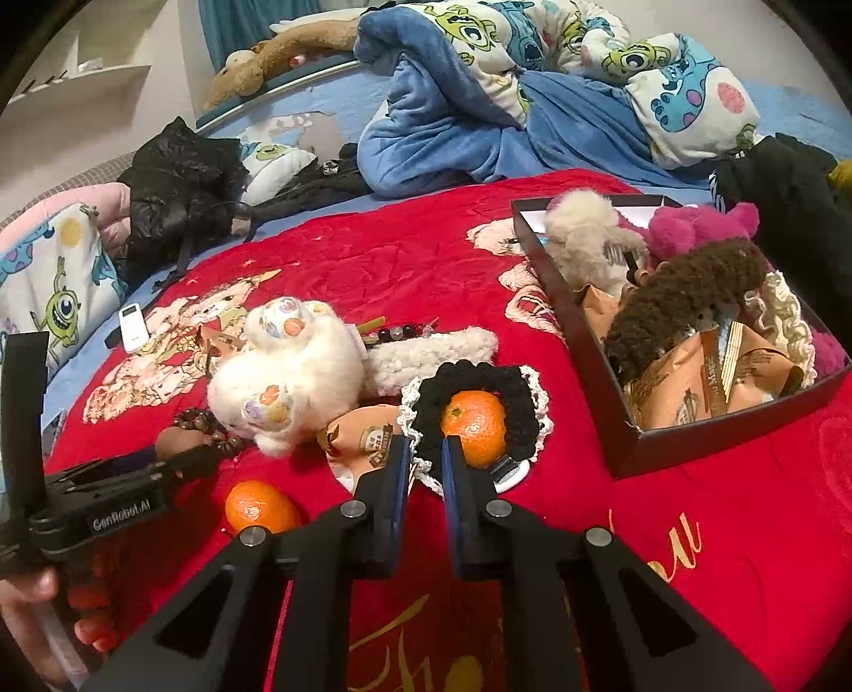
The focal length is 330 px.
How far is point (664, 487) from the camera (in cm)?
11.1
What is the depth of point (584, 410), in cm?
15.6
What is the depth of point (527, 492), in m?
0.130
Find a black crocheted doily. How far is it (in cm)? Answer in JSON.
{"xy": [453, 378], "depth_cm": 14.9}
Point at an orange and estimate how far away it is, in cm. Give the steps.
Position in the image: (474, 417)
Edges: (441, 429), (505, 429)
Span in pixels = 505 - 441 = 64 px
Physical span ≈ 2.7 cm
Depth = focal length * physical span / span in pixels = 330 * 2.7 / 64 = 13.9 cm
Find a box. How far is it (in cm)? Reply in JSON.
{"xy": [631, 450], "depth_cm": 10.6}
